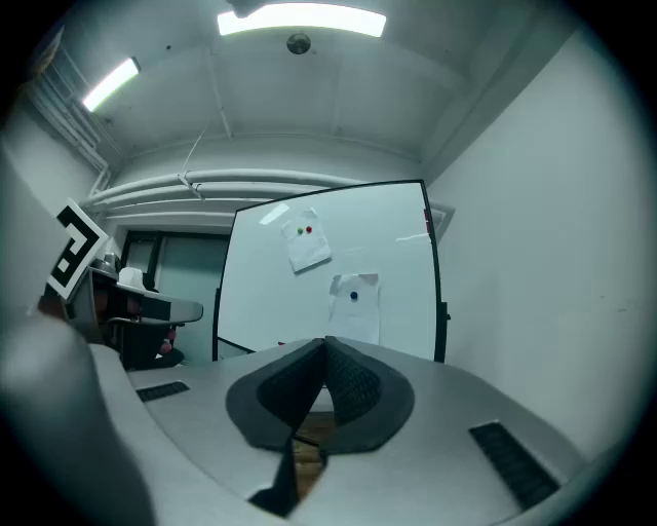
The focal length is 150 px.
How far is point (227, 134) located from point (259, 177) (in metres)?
1.537

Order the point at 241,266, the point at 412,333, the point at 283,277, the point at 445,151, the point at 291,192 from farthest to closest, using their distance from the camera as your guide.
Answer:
the point at 445,151 > the point at 291,192 > the point at 241,266 > the point at 283,277 > the point at 412,333

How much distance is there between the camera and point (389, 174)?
193.1 cm

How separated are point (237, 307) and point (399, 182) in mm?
1110

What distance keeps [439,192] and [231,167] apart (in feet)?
8.814

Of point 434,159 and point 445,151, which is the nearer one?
point 445,151

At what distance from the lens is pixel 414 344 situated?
0.503 metres

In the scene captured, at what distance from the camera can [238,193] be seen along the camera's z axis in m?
1.280

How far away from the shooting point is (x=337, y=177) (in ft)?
3.849

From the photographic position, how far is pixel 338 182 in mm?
1168

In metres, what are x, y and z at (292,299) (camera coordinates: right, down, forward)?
(-0.171, 0.185, 0.708)

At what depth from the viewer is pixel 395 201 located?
673 mm

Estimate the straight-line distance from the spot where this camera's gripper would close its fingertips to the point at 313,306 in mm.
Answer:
583

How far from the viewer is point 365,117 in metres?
1.569

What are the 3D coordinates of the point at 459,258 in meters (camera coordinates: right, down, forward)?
(1.296, -0.019, 1.268)

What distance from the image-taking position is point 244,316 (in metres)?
0.770

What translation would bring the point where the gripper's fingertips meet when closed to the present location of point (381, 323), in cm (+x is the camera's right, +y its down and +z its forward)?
(21.4, 19.3, 45.8)

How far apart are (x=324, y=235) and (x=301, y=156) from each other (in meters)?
1.673

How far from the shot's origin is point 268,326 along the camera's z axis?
27.99 inches

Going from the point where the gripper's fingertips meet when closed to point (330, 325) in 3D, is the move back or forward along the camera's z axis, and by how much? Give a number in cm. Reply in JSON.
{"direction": "forward", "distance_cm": 51.7}

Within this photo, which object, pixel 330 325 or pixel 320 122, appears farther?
pixel 320 122

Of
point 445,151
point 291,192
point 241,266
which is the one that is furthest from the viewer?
point 445,151

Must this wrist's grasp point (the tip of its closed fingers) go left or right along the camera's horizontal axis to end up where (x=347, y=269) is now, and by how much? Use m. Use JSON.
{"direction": "right", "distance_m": 0.090}

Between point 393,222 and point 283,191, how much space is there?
103.9cm

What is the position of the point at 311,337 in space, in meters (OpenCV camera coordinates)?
(-0.073, 0.336, 0.633)

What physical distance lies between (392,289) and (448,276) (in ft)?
4.243
